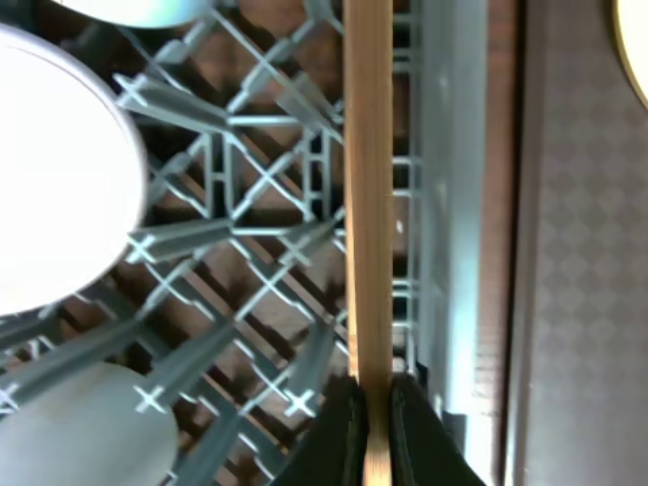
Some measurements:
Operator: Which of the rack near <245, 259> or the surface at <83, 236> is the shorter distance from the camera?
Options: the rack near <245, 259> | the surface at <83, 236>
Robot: the surface at <83, 236>
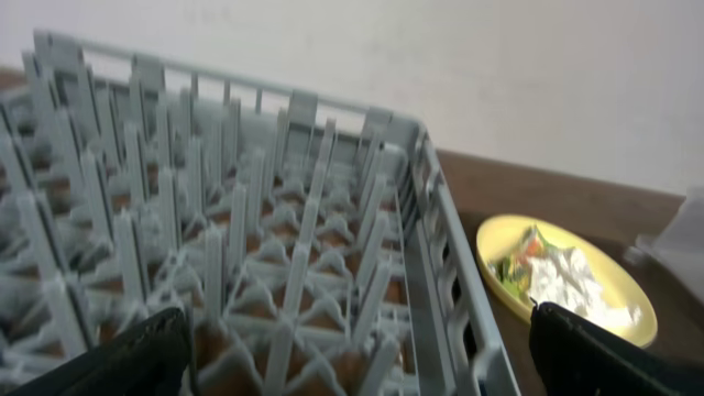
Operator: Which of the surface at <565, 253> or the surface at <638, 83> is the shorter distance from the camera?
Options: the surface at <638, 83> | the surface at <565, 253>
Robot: the surface at <565, 253>
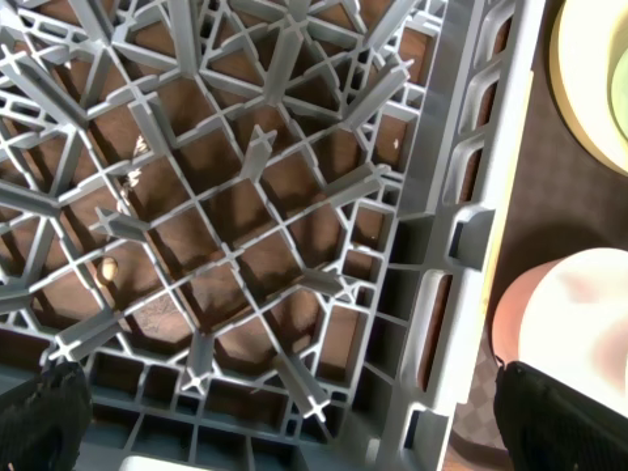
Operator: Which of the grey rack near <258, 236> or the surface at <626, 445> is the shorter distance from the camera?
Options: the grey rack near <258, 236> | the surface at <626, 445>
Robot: the surface at <626, 445>
